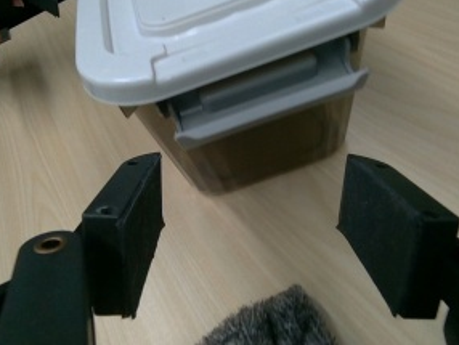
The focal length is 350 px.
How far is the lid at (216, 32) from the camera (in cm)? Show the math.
True size ≈ 13.8 cm
Endpoints: (77, 32), (349, 32)
Apparent size = 349 - 77 = 272 px
Distance from the camera = focal length × true size / apparent size = 350 × 13.8 / 272 = 17.8 cm
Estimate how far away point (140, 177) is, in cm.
8.6
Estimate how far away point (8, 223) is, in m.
0.30
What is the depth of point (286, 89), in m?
0.17
